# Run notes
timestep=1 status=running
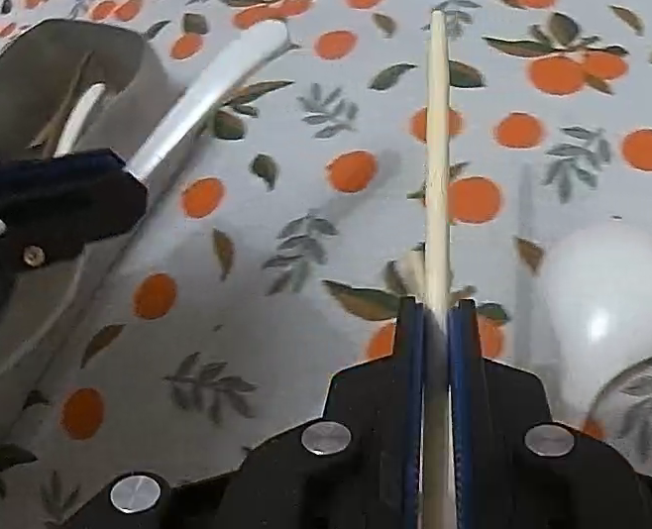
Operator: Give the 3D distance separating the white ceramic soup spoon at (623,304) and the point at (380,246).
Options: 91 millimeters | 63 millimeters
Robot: 91 millimeters
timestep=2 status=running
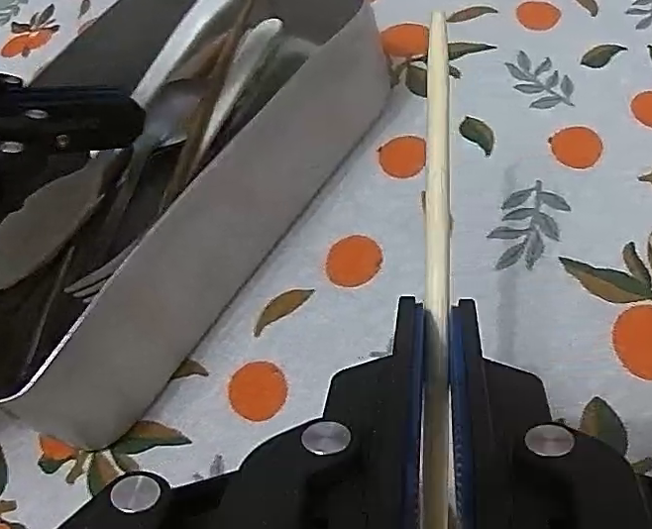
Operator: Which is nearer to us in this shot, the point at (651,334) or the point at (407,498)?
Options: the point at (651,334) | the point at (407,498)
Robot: the point at (407,498)
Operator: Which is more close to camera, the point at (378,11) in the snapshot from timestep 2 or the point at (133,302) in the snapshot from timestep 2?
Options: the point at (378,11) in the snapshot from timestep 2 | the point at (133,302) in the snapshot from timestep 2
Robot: the point at (133,302) in the snapshot from timestep 2
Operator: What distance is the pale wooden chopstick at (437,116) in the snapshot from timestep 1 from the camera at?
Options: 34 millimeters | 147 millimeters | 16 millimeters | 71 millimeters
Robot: 147 millimeters
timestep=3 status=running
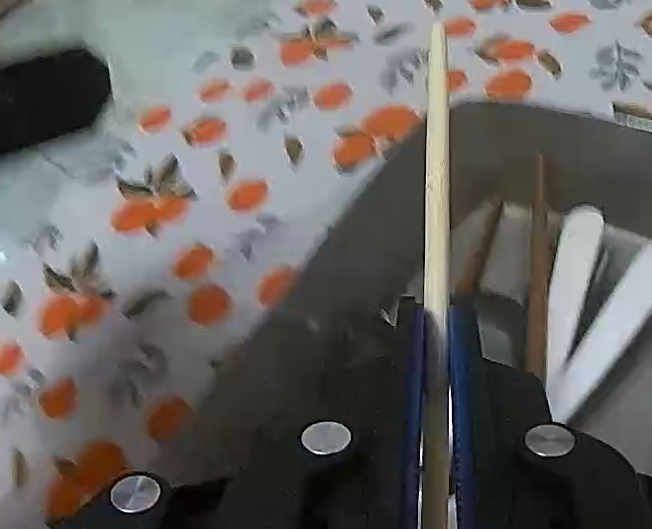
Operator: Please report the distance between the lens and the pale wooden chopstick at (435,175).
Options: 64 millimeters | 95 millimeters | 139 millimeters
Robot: 139 millimeters
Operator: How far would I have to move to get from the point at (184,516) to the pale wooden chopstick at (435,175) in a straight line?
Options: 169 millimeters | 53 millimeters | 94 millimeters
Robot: 94 millimeters
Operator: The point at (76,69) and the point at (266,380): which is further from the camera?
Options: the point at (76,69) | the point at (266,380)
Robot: the point at (266,380)
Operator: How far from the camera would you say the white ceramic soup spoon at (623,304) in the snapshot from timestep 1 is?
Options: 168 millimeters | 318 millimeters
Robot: 168 millimeters
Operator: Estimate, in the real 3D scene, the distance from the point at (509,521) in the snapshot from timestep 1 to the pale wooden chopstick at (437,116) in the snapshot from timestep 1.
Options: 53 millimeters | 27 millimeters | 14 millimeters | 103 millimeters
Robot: 103 millimeters
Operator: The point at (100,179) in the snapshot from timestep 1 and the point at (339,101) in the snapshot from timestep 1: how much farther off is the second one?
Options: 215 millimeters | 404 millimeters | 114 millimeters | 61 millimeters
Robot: 114 millimeters
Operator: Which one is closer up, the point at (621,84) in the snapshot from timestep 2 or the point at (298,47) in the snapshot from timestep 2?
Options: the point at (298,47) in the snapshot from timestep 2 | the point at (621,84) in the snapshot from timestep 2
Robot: the point at (621,84) in the snapshot from timestep 2
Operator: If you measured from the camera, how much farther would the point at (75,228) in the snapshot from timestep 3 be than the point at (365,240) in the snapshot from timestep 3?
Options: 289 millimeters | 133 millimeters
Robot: 133 millimeters
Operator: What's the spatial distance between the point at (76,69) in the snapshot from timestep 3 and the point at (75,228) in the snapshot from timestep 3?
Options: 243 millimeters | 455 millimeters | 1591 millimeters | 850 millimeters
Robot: 243 millimeters
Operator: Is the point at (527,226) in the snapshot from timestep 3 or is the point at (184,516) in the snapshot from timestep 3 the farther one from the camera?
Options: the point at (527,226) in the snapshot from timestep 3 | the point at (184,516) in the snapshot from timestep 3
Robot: the point at (527,226) in the snapshot from timestep 3
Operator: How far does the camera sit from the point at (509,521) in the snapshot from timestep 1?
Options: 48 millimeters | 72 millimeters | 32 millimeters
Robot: 72 millimeters
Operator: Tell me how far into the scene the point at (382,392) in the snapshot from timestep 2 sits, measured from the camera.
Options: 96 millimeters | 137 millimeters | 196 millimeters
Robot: 96 millimeters
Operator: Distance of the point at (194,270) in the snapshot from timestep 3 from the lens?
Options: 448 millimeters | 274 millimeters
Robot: 274 millimeters
